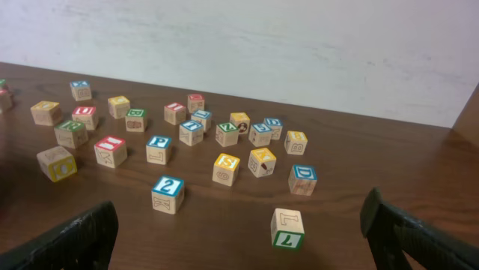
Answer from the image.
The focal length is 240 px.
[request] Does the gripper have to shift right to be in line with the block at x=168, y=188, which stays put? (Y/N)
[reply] N.
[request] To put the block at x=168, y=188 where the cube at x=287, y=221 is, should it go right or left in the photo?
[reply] Right.
